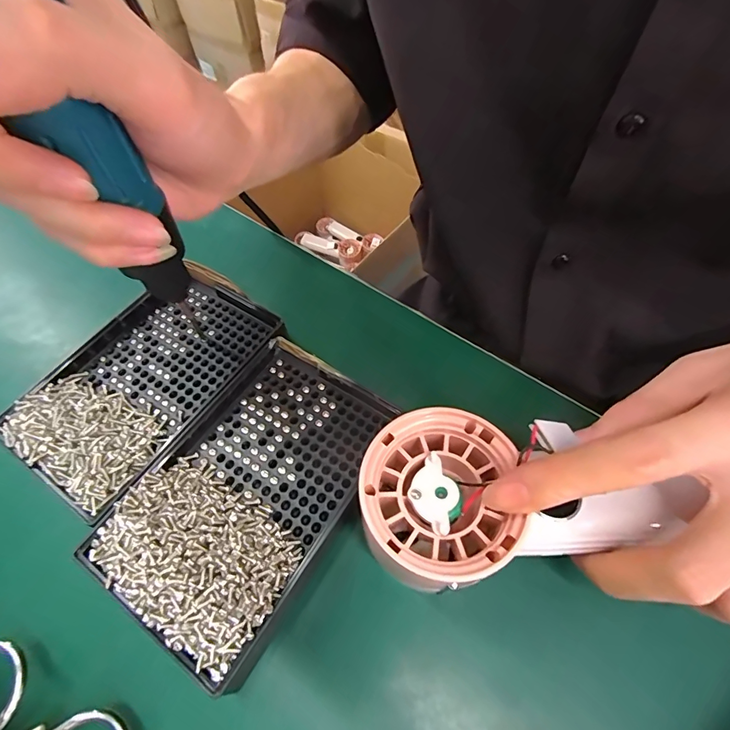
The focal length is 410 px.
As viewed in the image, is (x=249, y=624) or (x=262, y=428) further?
(x=262, y=428)

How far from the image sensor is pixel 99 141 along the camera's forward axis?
0.136 metres

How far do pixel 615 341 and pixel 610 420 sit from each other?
4.27 inches

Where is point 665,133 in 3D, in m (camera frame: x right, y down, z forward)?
(0.131, -0.101, 0.180)

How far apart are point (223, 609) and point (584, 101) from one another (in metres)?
0.262

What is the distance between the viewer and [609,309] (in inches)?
9.97

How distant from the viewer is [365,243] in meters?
1.127

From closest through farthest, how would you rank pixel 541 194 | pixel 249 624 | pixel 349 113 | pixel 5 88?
pixel 5 88, pixel 249 624, pixel 541 194, pixel 349 113

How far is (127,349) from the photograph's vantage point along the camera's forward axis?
24.3 centimetres

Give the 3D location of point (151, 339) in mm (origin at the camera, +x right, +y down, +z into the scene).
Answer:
(-127, -15, 247)

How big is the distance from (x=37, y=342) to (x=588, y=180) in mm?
340

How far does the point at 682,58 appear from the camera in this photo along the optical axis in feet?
0.511

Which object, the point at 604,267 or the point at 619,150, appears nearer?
the point at 619,150

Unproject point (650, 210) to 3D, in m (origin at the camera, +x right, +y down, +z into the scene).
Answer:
(0.146, -0.079, 0.212)

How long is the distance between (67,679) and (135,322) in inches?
7.01

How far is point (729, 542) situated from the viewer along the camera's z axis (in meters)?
0.125

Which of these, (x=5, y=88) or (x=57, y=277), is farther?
(x=57, y=277)

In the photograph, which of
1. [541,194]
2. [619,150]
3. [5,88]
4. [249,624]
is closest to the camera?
[5,88]

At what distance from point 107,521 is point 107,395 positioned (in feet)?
0.239

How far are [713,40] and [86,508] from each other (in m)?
0.310

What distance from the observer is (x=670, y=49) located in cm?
15.5

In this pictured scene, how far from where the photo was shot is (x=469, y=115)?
0.714 feet

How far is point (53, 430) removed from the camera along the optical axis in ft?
0.674
